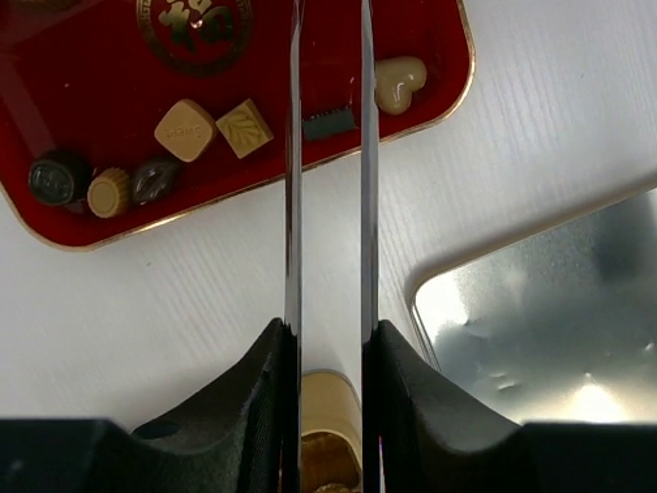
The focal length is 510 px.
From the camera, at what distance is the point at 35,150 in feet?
0.89

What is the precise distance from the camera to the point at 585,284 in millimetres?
293

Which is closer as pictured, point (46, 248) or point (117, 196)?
point (117, 196)

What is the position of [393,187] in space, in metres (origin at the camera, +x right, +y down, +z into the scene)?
(0.035, -0.032, 0.278)

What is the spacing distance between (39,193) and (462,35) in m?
0.22

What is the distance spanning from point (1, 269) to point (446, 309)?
0.26 meters

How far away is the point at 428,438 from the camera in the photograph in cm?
6.4

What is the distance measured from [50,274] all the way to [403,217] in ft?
0.66

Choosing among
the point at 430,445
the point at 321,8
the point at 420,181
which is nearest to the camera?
the point at 430,445

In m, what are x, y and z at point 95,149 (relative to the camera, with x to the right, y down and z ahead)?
(-0.121, -0.051, 0.272)

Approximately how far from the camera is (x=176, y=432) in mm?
70

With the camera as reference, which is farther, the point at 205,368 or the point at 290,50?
the point at 205,368

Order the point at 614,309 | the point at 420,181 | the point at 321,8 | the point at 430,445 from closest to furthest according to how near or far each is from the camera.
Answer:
the point at 430,445 < the point at 321,8 < the point at 420,181 < the point at 614,309

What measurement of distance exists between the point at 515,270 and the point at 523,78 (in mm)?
104

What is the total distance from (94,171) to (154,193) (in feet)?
0.12

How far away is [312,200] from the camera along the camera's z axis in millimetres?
280

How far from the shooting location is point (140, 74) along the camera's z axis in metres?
0.26

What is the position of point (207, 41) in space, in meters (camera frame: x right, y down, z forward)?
(-0.059, -0.100, 0.255)

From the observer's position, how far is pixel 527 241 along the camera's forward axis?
28.6 cm

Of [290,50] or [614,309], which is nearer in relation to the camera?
[290,50]

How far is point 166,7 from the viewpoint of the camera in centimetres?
25.1

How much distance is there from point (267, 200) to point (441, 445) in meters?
0.23

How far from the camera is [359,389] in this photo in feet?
1.03
